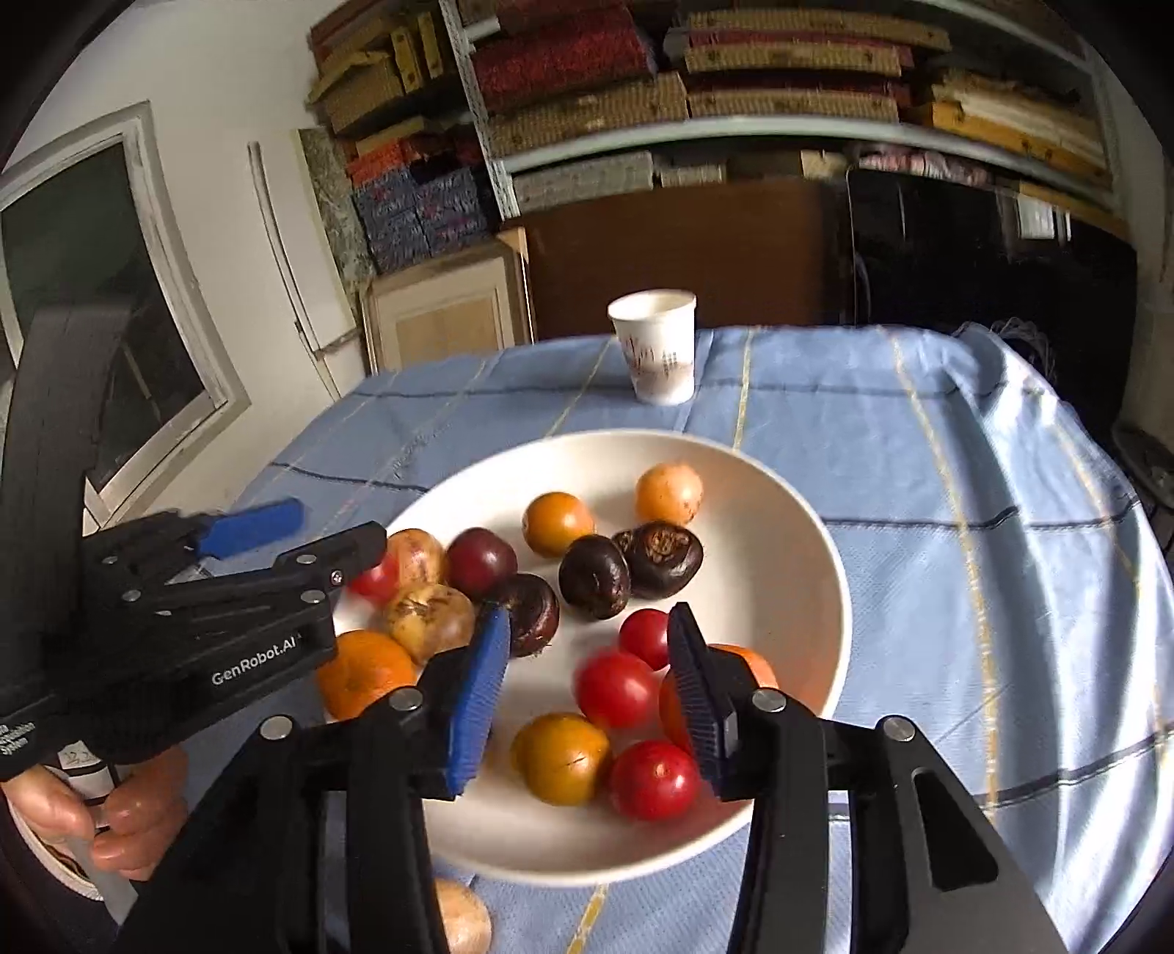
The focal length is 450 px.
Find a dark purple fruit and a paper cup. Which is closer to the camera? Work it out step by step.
Dark purple fruit: at (593, 571), depth ≈ 20.1 cm
Paper cup: at (654, 323), depth ≈ 32.9 cm
Depths: 20.1 < 32.9
Closer to the camera: dark purple fruit
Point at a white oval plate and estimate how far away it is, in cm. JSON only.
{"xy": [768, 588], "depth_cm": 20.6}
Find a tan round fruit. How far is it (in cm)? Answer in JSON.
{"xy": [556, 753], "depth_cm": 13.8}
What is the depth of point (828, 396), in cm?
34.1
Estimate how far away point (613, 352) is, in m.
0.475
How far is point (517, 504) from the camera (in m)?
0.291
